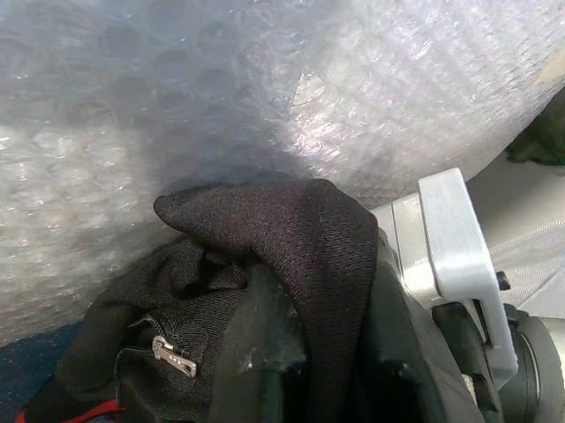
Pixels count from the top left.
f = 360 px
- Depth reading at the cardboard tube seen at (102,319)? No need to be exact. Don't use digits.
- Not in view.
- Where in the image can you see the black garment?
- (291,256)
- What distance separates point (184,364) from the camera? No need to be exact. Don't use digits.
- One hundred eight millimetres.
